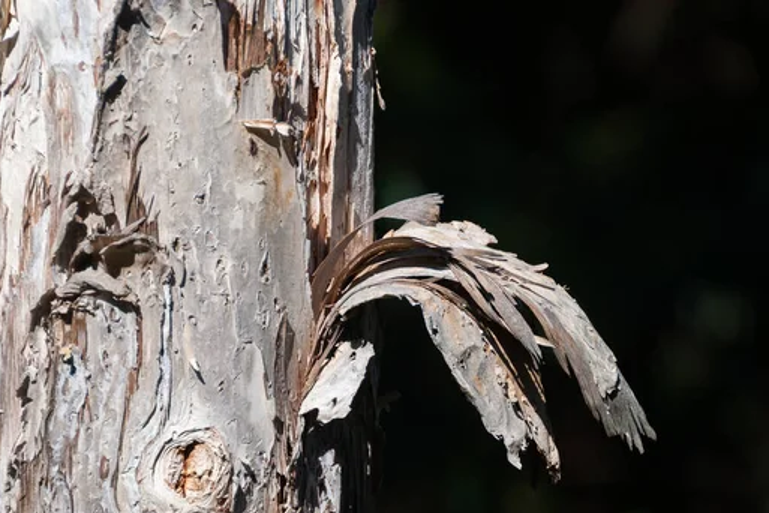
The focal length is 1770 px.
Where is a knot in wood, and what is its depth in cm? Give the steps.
Pixel: (197, 468)
Endpoints: (176, 438), (221, 507)
Size in the image = √((221 − 176)² + (507 − 438)²) = 82 px
Real size ≈ 5.0 cm
Distance from the camera = focal length × real size ÷ size in the image = 1770 × 5.0 ÷ 82 = 107.9 cm
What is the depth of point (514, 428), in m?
1.137
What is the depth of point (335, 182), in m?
1.160
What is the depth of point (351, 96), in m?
1.176
